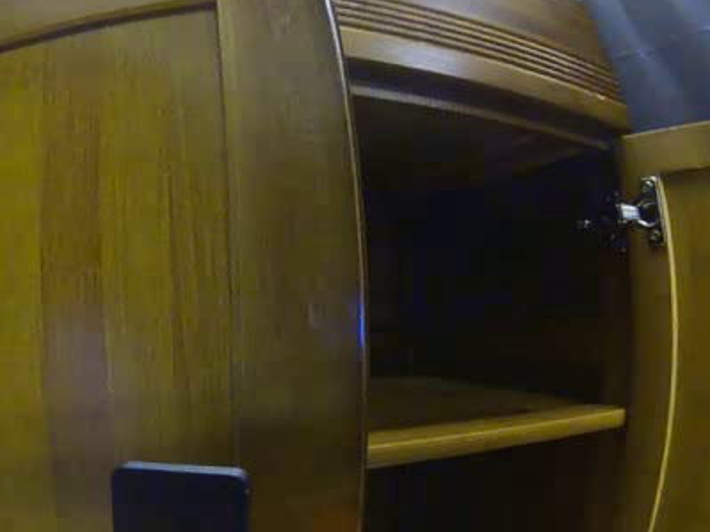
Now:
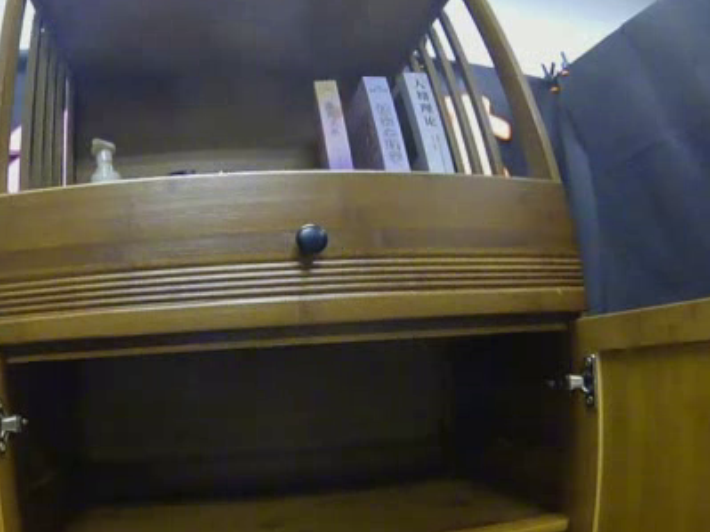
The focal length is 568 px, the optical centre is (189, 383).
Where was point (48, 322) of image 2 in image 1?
out of view
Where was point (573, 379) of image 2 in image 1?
[626, 211]
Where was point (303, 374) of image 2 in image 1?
hidden
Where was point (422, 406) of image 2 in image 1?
[374, 291]
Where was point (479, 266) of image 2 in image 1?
[505, 39]
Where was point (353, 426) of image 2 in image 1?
hidden
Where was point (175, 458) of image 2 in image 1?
hidden
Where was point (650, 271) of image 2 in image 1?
hidden
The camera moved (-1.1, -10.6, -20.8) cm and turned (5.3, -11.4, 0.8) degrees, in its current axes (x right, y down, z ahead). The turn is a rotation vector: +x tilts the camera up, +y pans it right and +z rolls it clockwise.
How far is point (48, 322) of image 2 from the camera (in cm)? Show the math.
Same point in image 1: out of view, so can't triangulate
Depth by eye ~ 43.9 cm
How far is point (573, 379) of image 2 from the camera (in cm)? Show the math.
Same point in image 1: (626, 211)
Lens distortion: too large to triangulate
Depth by eye ~ 43.6 cm
